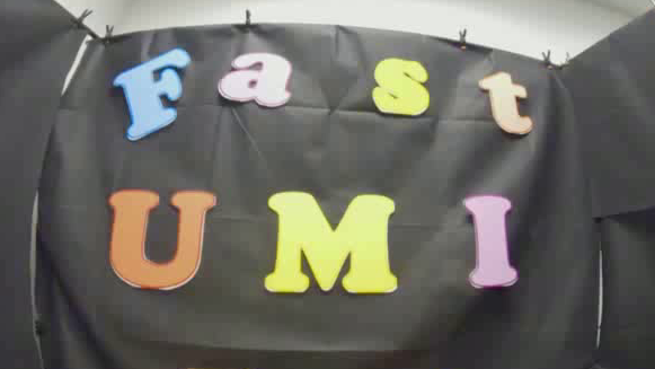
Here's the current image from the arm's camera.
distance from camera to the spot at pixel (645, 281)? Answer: Its depth is about 0.810 metres.
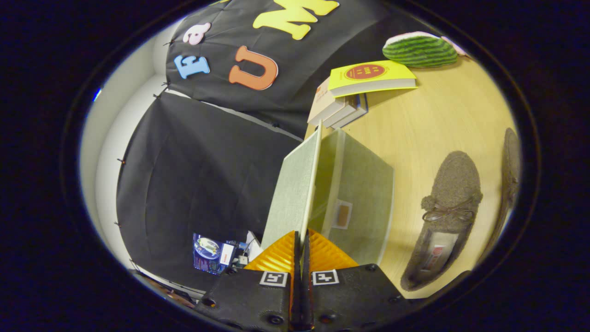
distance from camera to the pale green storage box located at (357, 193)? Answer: Its depth is about 0.211 metres.
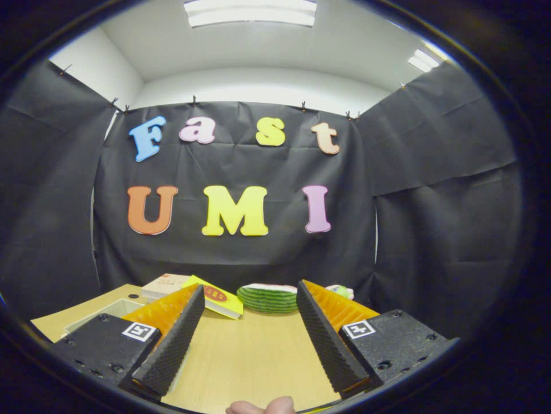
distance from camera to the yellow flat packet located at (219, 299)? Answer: Its depth is about 0.620 metres.
